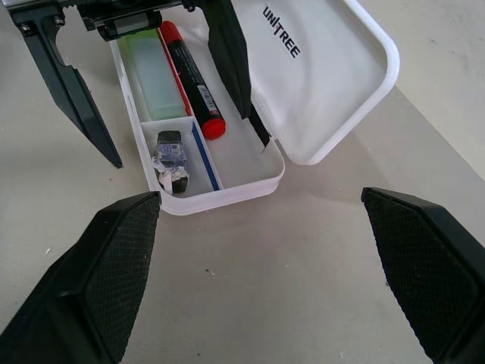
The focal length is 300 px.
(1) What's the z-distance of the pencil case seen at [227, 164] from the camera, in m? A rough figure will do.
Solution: Approximately 0.21m
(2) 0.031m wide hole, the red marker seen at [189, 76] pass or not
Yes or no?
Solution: Yes
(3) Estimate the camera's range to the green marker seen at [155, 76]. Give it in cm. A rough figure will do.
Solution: Approximately 22cm
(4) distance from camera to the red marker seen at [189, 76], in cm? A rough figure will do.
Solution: Approximately 22cm
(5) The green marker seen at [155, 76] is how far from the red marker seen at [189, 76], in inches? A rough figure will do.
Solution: Approximately 1in
